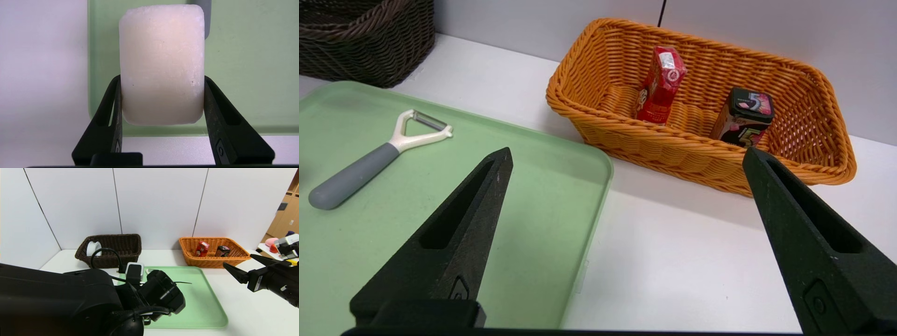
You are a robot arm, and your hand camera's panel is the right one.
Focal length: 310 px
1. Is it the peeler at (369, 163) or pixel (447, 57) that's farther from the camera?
When the peeler at (369, 163) and pixel (447, 57) are compared by camera distance, the farther is pixel (447, 57).
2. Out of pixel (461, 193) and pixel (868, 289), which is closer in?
Between pixel (461, 193) and pixel (868, 289), the one closer to the camera is pixel (868, 289).
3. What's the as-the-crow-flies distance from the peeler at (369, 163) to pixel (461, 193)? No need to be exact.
Going straight from the peeler at (369, 163) to pixel (461, 193) covers 28 centimeters.
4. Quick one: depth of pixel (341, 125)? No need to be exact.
Looking through the camera, pixel (341, 125) is about 35 centimeters away.
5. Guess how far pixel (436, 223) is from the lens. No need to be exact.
Measured from the camera, pixel (436, 223) is 8 centimeters away.
